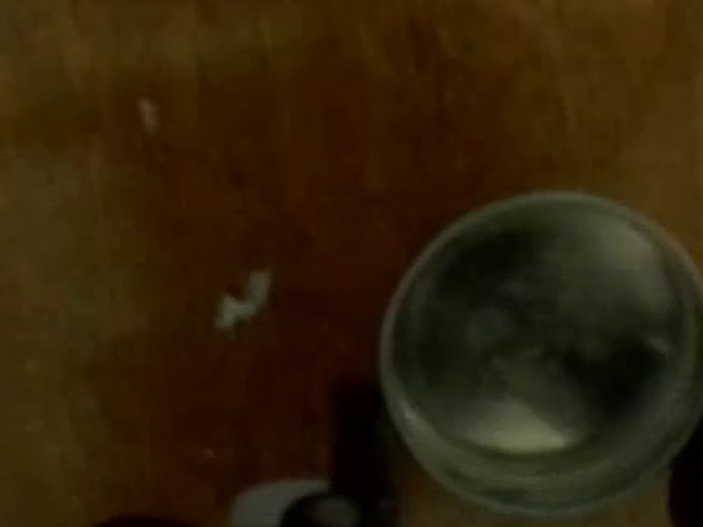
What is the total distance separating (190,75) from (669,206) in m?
0.076

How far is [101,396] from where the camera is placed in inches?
7.18

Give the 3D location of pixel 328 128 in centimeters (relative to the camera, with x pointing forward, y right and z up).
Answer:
(18.1, -0.4, 2.0)

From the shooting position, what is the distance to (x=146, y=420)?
18.3 cm

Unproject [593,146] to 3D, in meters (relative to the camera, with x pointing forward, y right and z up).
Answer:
(0.185, 0.037, 0.018)

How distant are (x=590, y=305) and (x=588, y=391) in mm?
12

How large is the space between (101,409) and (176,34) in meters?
0.058

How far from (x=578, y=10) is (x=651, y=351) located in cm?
5.5

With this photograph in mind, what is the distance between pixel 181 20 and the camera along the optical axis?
0.177m

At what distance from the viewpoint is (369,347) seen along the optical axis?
185 millimetres

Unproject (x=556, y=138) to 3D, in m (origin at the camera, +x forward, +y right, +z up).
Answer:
(0.185, 0.031, 0.019)

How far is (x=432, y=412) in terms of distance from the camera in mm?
161

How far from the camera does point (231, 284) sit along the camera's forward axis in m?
0.182

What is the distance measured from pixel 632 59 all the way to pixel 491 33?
0.022m

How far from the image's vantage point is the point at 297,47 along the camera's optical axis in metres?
0.179

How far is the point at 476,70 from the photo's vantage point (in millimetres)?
182

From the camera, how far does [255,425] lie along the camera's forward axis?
7.29 inches

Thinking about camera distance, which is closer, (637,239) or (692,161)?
(637,239)

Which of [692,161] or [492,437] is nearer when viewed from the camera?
[492,437]

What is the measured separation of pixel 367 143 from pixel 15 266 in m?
0.057

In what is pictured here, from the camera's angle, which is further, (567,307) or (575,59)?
(575,59)
